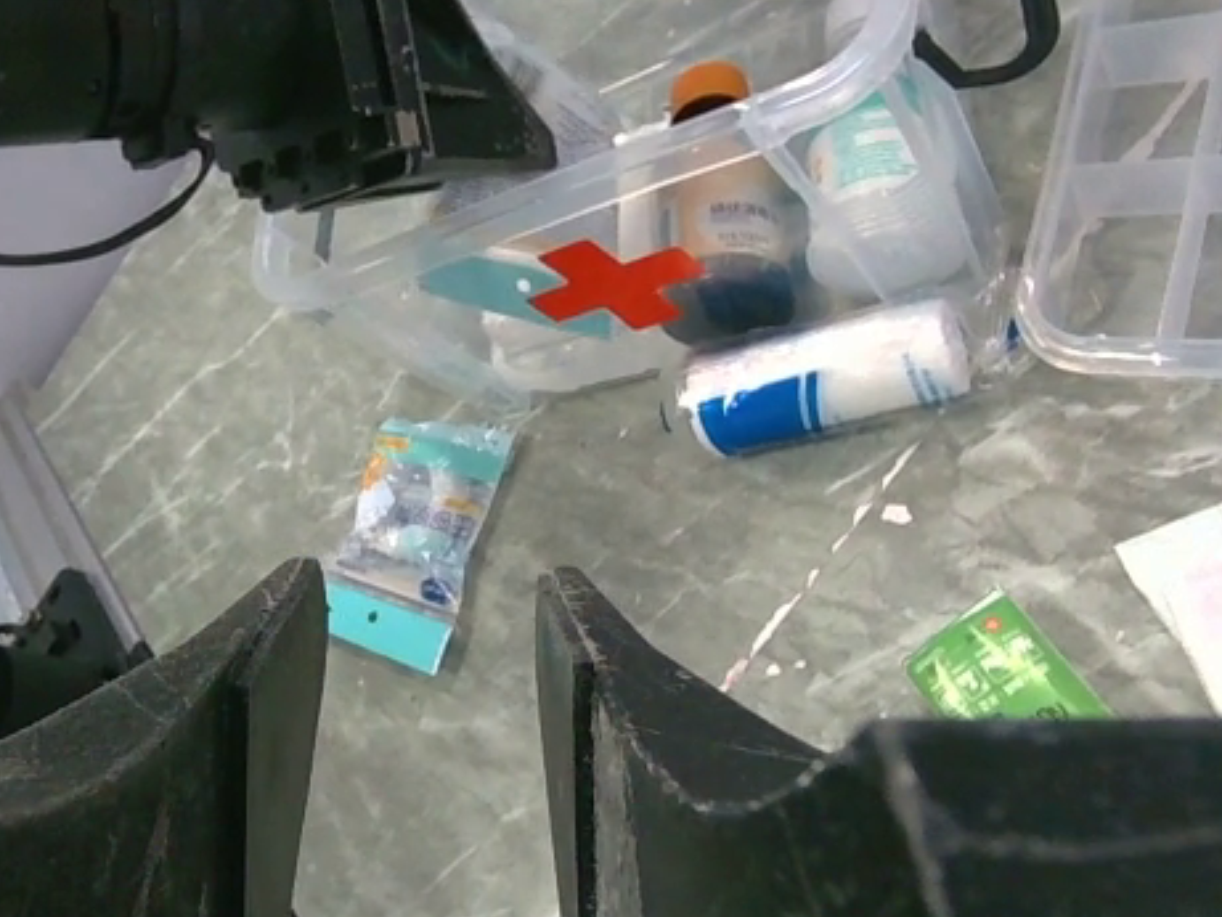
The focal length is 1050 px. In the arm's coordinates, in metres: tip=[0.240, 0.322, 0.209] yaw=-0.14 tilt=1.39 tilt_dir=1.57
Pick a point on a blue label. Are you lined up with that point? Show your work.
Blue label: at (777, 412)
Going straight down, the gripper lands at: (897, 768)
Gap right in the image ≈ -0.010 m
Gap up in the image ≈ 0.104 m
Image right, in the arm's axes = (cos(yaw), sin(yaw)) = (cos(-0.14), sin(-0.14)) = (0.990, -0.140)
Image up, in the arm's axes = (-sin(yaw), cos(yaw)) = (0.140, 0.990)
Move = gap right · image right + gap up · image up = -0.010 · (0.990, -0.140) + 0.104 · (0.140, 0.990) = (0.005, 0.104) m
New position = tip + move = (0.240, 0.322) + (0.005, 0.104) = (0.245, 0.426) m
Length of the move = √(0.005² + 0.104²) = 0.104 m
Lined up (within 0.02 m)? 0.104 ≥ 0.02, so no
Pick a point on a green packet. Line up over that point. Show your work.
Green packet: at (990, 669)
Going straight down, the gripper lands at: (897, 768)
Gap right in the image ≈ 0.034 m
Gap up in the image ≈ 0.018 m
Image right, in the arm's axes = (cos(yaw), sin(yaw)) = (cos(-0.14), sin(-0.14)) = (0.990, -0.140)
Image up, in the arm's axes = (-sin(yaw), cos(yaw)) = (0.140, 0.990)
Move = gap right · image right + gap up · image up = 0.034 · (0.990, -0.140) + 0.018 · (0.140, 0.990) = (0.036, 0.013) m
New position = tip + move = (0.240, 0.322) + (0.036, 0.013) = (0.276, 0.335) m
Length of the move = √(0.036² + 0.013²) = 0.038 m
Lined up before the move (within 0.02 m)? 0.038 ≥ 0.02, so no
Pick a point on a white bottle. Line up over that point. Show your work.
White bottle: at (907, 245)
Going straight down, the gripper lands at: (897, 768)
Gap right in the image ≈ 0.041 m
Gap up in the image ≈ 0.135 m
Image right, in the arm's axes = (cos(yaw), sin(yaw)) = (cos(-0.14), sin(-0.14)) = (0.990, -0.140)
Image up, in the arm's axes = (-sin(yaw), cos(yaw)) = (0.140, 0.990)
Move = gap right · image right + gap up · image up = 0.041 · (0.990, -0.140) + 0.135 · (0.140, 0.990) = (0.059, 0.128) m
New position = tip + move = (0.240, 0.322) + (0.059, 0.128) = (0.299, 0.450) m
Length of the move = √(0.059² + 0.128²) = 0.141 m
Lined up before the move (within 0.02 m)? 0.141 ≥ 0.02, so no
